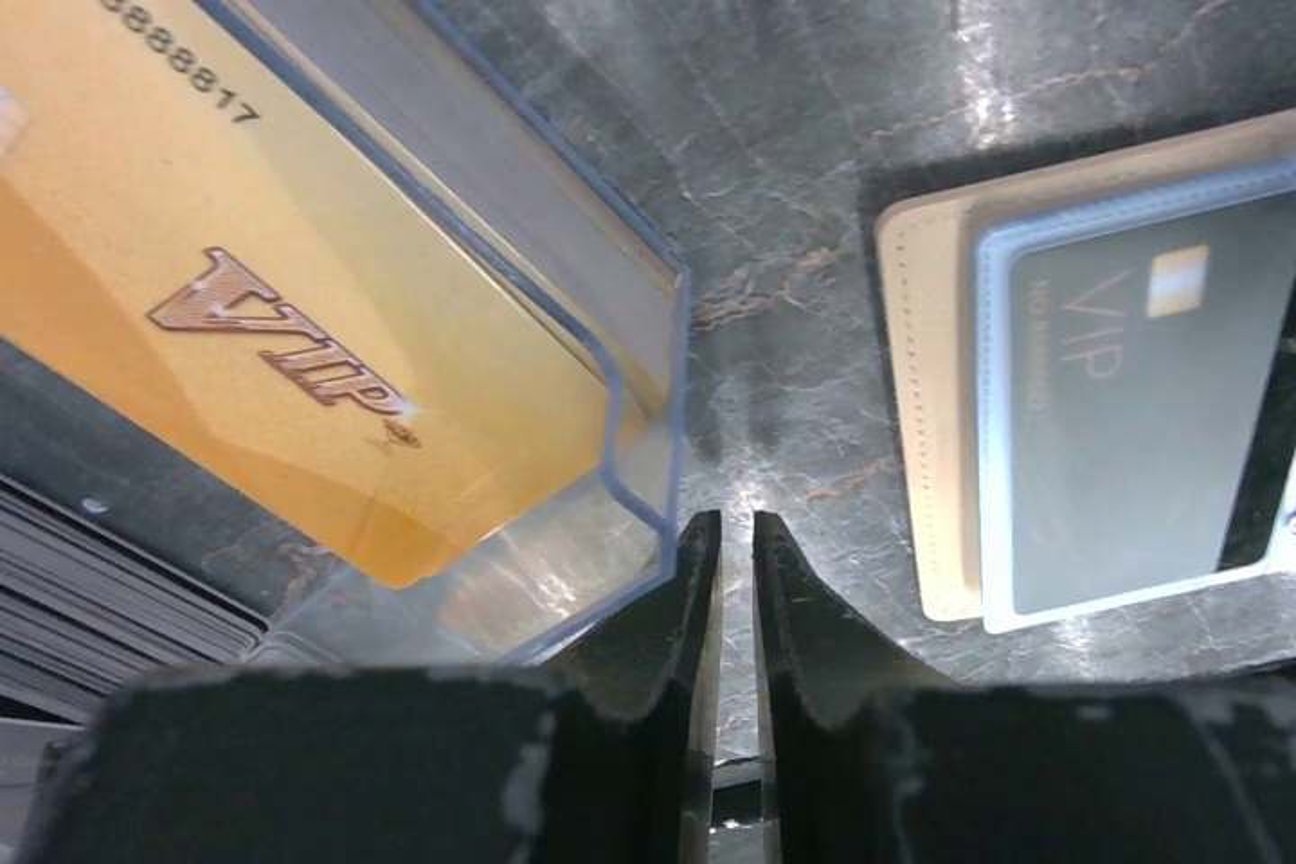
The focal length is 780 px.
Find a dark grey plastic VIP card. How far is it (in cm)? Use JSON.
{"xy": [1145, 305], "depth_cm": 12.6}
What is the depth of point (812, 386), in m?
0.145
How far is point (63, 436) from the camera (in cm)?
15.1
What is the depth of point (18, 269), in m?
0.090
